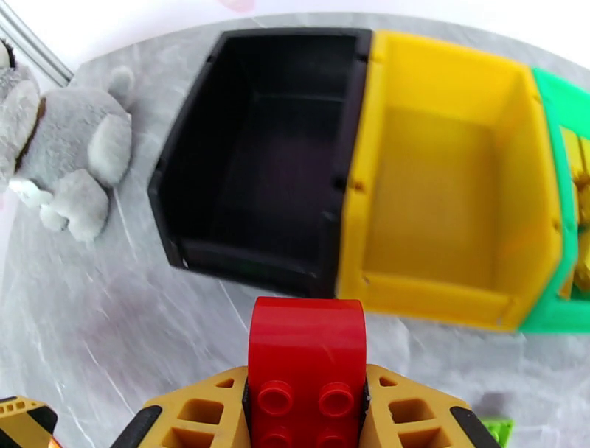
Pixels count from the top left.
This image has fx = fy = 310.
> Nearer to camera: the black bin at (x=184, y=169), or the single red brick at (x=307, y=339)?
single red brick
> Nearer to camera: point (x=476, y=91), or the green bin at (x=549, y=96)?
green bin at (x=549, y=96)
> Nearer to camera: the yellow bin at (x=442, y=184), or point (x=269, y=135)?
yellow bin at (x=442, y=184)
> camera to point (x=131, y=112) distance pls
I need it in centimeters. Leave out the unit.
30.8
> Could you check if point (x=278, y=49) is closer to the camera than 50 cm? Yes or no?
yes
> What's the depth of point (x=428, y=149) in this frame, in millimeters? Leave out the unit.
227
